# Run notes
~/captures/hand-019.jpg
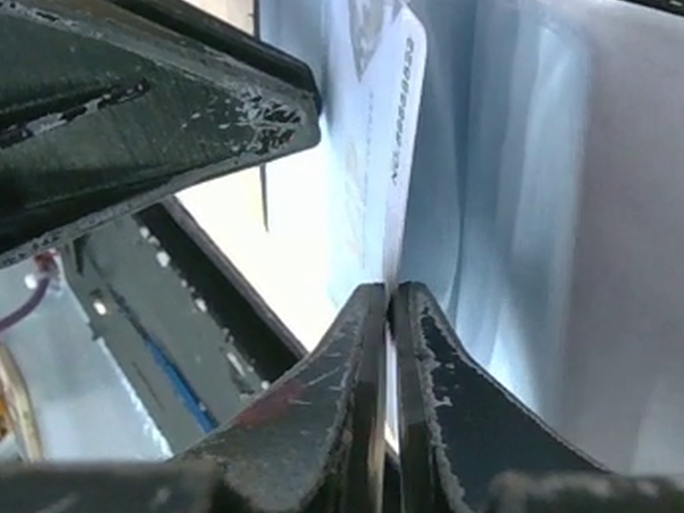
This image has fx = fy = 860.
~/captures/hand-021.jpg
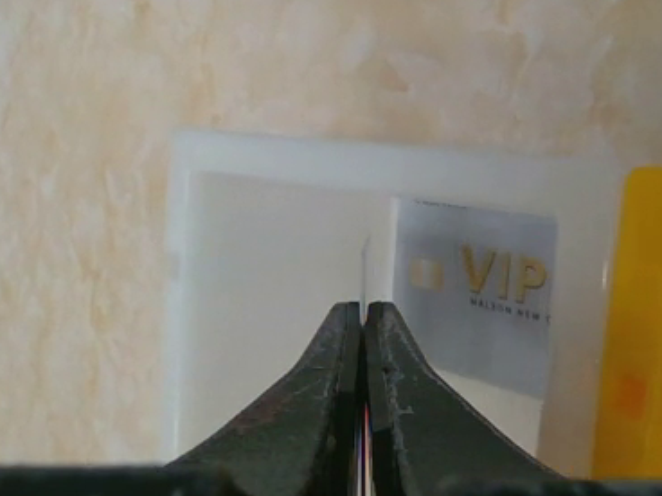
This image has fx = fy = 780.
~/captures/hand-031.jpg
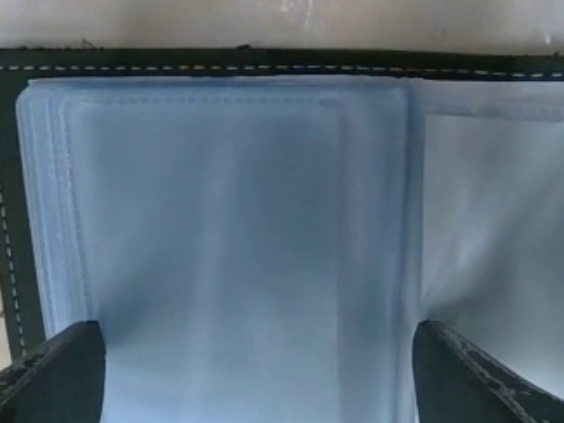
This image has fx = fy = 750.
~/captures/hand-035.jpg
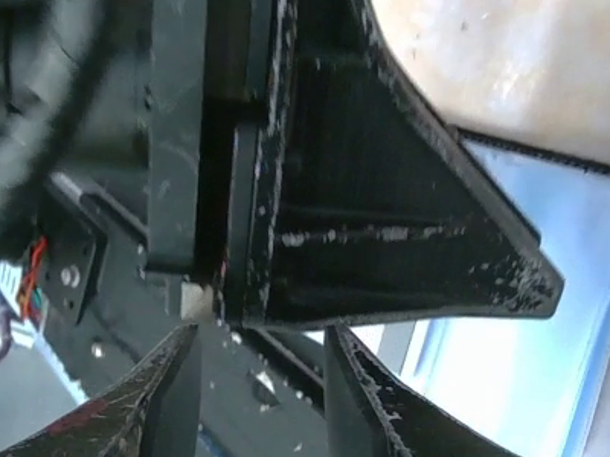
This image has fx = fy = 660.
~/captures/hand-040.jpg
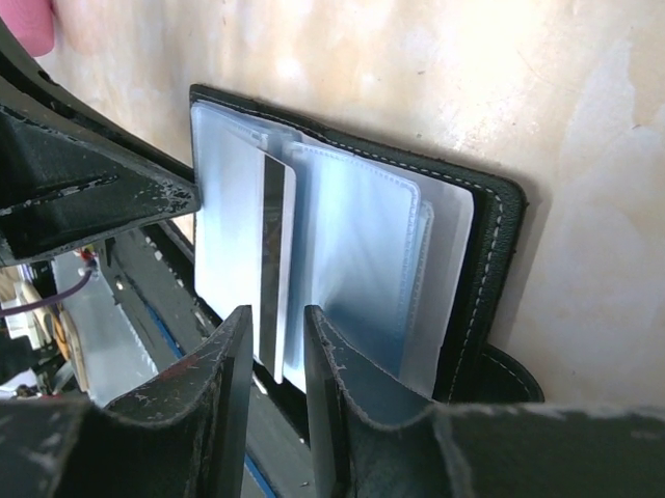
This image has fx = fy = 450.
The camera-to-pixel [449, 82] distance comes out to 104 mm.
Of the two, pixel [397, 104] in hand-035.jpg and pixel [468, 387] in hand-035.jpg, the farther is pixel [468, 387] in hand-035.jpg.
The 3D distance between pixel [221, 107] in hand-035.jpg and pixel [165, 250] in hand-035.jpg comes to 32 mm.
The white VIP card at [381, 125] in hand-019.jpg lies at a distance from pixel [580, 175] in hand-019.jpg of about 36 mm.
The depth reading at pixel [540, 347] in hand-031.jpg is 142 mm.
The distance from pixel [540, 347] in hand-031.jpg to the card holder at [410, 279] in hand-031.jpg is 28 mm.
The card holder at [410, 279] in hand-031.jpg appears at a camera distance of 143 mm.
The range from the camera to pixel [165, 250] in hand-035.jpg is 139 mm.
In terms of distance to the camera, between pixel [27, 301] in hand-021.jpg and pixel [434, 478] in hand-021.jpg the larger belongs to pixel [27, 301] in hand-021.jpg.
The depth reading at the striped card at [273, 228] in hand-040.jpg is 154 mm.
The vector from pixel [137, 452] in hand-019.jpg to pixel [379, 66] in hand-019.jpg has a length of 393 mm.
